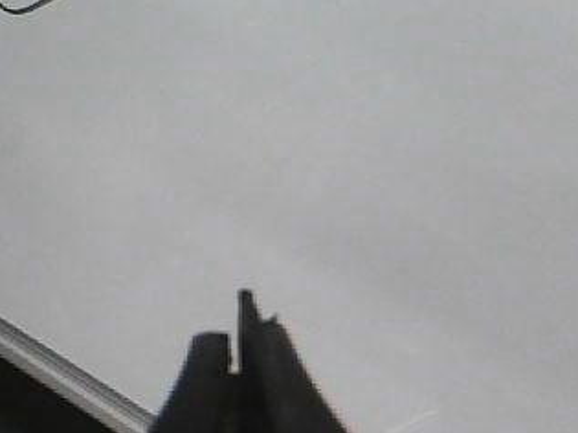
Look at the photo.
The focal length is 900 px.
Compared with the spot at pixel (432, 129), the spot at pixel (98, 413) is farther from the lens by 9.8 cm.
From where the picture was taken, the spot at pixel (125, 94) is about 41.3 cm away.
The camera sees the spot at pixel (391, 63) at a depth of 35.8 cm.
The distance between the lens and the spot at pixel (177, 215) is 41.4 cm.
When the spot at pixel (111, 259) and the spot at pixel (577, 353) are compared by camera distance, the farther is the spot at pixel (111, 259).
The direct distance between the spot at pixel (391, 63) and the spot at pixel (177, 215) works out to 12.4 cm.
